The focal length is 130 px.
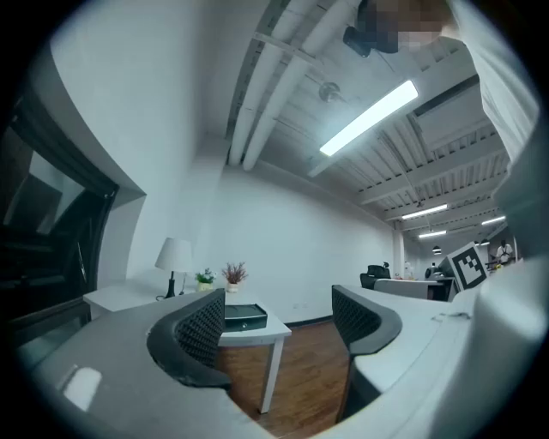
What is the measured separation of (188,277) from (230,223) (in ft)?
2.72

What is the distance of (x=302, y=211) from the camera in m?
2.14

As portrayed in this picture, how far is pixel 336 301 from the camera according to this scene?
78mm

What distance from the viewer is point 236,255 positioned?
162.0 centimetres

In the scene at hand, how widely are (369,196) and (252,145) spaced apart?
2.72m

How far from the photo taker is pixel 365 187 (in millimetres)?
2598

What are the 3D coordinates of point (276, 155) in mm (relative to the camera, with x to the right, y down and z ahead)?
(16, -1076, 2015)

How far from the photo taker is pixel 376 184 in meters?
2.42

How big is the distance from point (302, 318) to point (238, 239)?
5.370 feet

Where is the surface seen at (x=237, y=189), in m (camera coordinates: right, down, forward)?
(-0.548, -0.435, 1.778)

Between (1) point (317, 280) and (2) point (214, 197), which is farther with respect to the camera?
(1) point (317, 280)

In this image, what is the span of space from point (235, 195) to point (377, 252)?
375.6 centimetres

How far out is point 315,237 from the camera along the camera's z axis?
215.3 cm

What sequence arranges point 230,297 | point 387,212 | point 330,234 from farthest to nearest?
point 387,212 > point 330,234 > point 230,297

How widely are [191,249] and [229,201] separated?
2.620 feet

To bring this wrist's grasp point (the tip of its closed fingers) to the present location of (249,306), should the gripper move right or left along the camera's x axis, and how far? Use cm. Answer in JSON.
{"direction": "left", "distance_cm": 15.2}

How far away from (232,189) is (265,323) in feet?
5.40

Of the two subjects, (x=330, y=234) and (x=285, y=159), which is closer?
(x=285, y=159)

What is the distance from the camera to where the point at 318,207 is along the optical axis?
2306 mm

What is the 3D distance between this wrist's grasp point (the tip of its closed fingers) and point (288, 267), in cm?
188.7

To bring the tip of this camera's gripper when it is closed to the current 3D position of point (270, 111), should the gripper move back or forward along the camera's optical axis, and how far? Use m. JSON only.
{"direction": "forward", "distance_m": 0.871}

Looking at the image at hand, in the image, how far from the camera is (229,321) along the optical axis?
448 mm

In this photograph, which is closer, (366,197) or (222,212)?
(222,212)

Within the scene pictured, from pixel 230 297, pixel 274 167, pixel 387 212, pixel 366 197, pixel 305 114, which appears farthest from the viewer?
pixel 387 212

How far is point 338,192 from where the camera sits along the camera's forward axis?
8.234 ft

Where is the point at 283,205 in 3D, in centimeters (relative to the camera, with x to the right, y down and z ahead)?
(12.3, -23.7, 202.3)

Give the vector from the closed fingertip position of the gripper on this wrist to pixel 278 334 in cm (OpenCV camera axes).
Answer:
(0.4, 47.9, 37.5)
